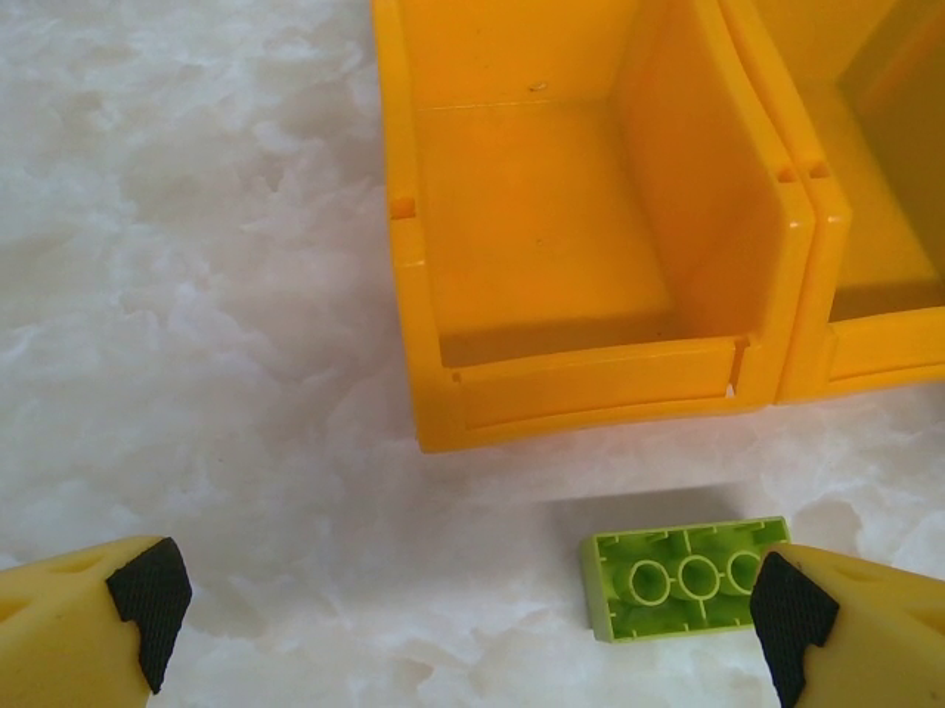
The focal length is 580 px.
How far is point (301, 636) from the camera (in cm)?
18.8
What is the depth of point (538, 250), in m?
0.246
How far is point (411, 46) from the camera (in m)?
0.242
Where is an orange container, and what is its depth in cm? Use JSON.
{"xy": [601, 213], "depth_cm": 25.4}
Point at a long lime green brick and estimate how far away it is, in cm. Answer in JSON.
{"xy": [671, 581], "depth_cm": 18.1}
